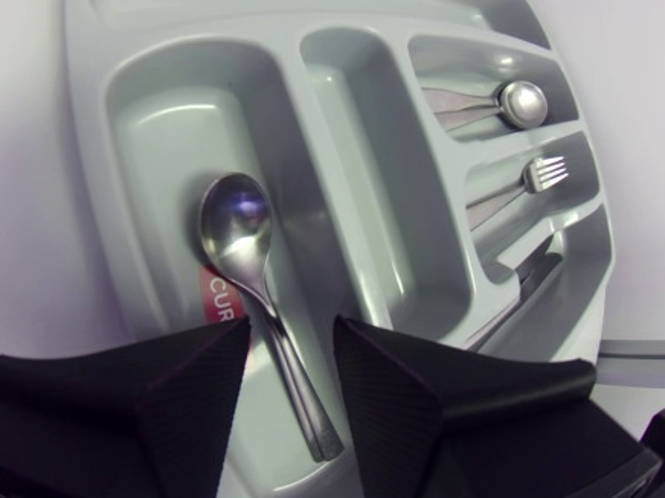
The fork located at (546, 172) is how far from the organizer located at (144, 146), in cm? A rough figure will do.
about 30 centimetres

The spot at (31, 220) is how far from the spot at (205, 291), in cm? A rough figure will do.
about 7 centimetres

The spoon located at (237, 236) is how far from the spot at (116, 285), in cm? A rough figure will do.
about 4 centimetres

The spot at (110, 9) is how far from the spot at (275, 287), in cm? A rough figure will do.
about 14 centimetres

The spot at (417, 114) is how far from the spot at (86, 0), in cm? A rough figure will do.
about 13 centimetres

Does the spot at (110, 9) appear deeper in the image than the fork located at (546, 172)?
no

